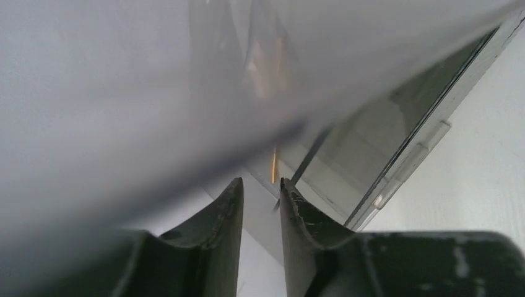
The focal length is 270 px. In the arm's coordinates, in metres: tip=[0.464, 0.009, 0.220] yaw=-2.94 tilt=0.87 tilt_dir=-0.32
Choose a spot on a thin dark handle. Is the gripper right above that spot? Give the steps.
Thin dark handle: at (309, 158)
Going straight down, the gripper lands at: (401, 102)
Error right in the picture ≈ -0.080 m
Error up in the picture ≈ -0.082 m
Picture right, in the arm's axes = (cos(yaw), sin(yaw)) = (cos(-2.94), sin(-2.94)) = (-0.980, -0.200)
Picture up, in the arm's axes = (-sin(yaw), cos(yaw)) = (0.200, -0.980)
Move = error right · picture right + error up · picture up = -0.080 · (-0.980, -0.200) + (-0.082) · (0.200, -0.980) = (0.062, 0.096) m
New position = tip + move = (0.464, 0.009) + (0.062, 0.096) = (0.526, 0.105) m
Distance to move = √(0.062² + 0.096²) = 0.114 m
Lined up (within 0.02 m)? 0.114 ≥ 0.02, so no
